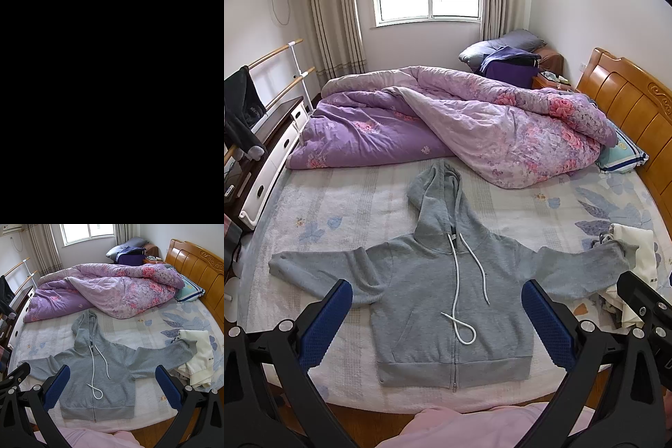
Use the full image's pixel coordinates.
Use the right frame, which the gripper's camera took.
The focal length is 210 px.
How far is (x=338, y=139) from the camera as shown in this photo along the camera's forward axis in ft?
2.71

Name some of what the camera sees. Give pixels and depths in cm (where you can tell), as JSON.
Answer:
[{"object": "wooden headboard", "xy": [661, 130]}, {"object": "rumpled purple floral quilt", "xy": [454, 117], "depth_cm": 79.7}, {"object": "grey zip hoodie", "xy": [423, 275], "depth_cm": 62.0}]

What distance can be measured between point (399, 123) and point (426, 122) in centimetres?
14.1

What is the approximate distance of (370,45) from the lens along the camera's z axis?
2064mm

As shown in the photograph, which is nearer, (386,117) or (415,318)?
(415,318)

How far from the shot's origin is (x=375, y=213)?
2.424ft

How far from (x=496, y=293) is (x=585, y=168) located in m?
0.82

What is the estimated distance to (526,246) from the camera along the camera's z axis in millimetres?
691

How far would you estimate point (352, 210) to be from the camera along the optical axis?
0.74 meters

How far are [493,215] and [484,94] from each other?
67.8 cm

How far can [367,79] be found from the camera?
1019 millimetres

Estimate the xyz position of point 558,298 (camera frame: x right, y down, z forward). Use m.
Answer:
(0.354, 0.238, 0.578)

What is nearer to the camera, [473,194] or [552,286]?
[552,286]

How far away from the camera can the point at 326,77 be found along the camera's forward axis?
7.363 ft

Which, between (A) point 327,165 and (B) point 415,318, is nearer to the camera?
(B) point 415,318

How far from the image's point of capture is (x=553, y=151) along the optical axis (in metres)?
0.77

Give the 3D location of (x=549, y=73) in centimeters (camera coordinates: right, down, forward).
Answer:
(109.5, -158.2, 161.4)

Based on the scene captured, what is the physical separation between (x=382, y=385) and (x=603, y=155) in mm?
1422
